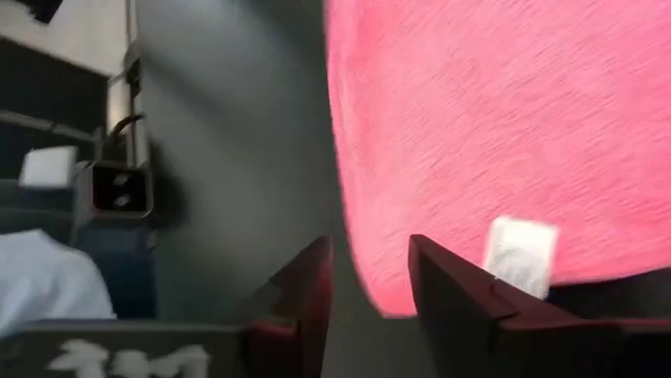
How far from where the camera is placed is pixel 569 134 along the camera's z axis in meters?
0.125

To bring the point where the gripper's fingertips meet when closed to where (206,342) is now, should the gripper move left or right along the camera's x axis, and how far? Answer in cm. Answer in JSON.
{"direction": "left", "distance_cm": 2.4}

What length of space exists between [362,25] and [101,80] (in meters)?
2.631

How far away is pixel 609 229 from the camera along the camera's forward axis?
11.4cm

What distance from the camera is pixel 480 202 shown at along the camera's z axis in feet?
0.455

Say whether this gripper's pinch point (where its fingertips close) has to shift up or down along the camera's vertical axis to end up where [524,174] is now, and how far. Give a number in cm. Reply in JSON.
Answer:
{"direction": "up", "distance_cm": 2.5}

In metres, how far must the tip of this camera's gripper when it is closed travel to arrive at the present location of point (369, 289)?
0.060

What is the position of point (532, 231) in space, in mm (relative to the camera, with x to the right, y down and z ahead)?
(74, 15, 127)

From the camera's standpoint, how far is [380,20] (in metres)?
0.181

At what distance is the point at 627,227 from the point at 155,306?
11.40 inches

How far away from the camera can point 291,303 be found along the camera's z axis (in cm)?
6.2

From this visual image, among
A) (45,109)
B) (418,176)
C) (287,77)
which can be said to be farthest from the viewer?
(45,109)

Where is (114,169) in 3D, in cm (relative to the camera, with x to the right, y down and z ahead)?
(-17.2, -1.6, 26.2)

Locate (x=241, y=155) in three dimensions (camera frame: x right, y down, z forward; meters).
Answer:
(-0.063, -0.023, 0.226)

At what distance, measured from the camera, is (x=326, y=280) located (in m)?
0.083

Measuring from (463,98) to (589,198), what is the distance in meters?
0.063

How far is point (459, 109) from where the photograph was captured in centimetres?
14.9

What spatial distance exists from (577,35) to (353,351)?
0.162 meters

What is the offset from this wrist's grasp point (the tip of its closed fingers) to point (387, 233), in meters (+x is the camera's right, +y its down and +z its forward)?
(0.014, 0.002, 0.051)

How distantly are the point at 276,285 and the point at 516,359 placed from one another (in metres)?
0.045

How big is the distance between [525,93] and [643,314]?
86 mm

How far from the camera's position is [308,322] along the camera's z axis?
0.064m

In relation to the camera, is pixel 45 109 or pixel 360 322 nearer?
pixel 360 322

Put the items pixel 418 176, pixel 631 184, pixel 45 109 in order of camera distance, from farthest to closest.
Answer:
pixel 45 109 > pixel 418 176 > pixel 631 184

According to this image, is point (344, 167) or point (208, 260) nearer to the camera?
point (344, 167)

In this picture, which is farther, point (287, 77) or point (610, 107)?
point (287, 77)

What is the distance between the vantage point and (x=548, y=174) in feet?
0.415
